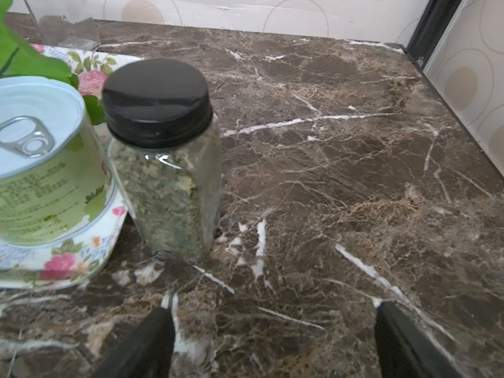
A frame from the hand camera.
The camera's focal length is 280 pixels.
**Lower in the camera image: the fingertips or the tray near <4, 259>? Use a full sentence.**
The fingertips are lower in the camera image.

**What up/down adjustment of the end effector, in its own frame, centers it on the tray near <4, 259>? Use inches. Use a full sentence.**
The up/down offset of the tray near <4, 259> from the tool axis, in the gripper's frame, is 1.2in down.

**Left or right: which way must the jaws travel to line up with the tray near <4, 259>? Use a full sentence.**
To reach the tray near <4, 259>, the hand has to go left.

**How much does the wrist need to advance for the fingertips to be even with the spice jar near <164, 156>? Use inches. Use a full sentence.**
Ignoring sideways offset, the spice jar near <164, 156> is ahead of the fingertips along the gripper's pointing direction by 1.6in.

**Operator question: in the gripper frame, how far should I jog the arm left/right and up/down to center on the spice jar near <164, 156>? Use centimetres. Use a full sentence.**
To center the spice jar near <164, 156> on the tool axis, the gripper moves 4.5cm left and 3.9cm up.

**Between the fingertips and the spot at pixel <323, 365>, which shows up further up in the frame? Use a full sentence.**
The fingertips are further up in the frame.

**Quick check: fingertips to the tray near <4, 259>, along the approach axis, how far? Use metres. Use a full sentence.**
The axial distance from the jaws to the tray near <4, 259> is 0.057m.

